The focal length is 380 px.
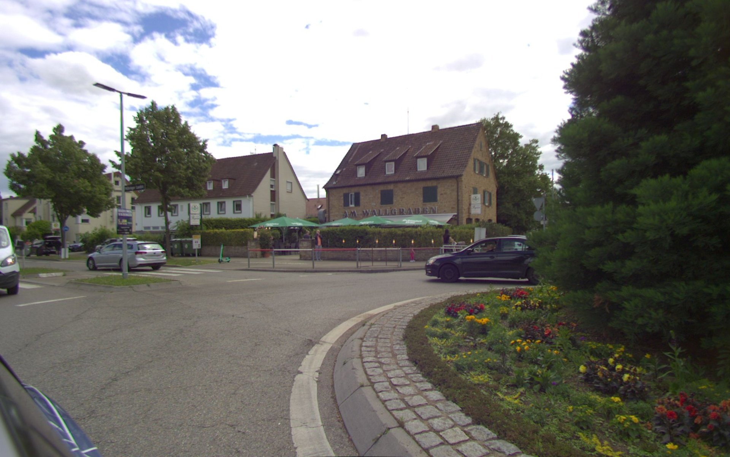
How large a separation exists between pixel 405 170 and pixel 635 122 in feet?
107

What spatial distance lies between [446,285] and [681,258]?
25.2ft

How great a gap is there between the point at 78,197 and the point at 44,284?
23357 millimetres

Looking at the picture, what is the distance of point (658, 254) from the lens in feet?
12.1

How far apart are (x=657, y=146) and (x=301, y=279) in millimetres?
12145

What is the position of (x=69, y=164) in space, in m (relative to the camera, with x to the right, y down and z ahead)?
(-24.76, -5.19, 32.45)

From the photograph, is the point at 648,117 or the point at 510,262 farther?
the point at 510,262

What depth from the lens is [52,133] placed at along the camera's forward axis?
33.3 m

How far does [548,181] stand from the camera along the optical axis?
155 feet

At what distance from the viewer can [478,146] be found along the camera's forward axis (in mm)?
36611

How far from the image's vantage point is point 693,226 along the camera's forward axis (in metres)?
3.40

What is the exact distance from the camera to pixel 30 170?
32234mm

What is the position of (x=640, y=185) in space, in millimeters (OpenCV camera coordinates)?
(2924, -424, 3939)

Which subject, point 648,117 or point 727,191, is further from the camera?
point 648,117

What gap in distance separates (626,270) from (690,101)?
6.53 feet

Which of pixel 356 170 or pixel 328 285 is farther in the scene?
pixel 356 170

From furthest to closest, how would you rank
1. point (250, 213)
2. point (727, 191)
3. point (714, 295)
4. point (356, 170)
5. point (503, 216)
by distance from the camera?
point (503, 216), point (250, 213), point (356, 170), point (714, 295), point (727, 191)

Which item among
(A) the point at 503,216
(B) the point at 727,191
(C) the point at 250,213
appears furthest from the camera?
(A) the point at 503,216

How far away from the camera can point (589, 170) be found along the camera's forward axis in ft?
16.0

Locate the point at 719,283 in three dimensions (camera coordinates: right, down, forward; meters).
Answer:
(3.06, 0.46, 3.22)

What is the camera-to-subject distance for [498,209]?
161 feet

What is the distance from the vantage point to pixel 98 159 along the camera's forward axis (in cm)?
3482

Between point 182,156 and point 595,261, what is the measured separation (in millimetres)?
24914
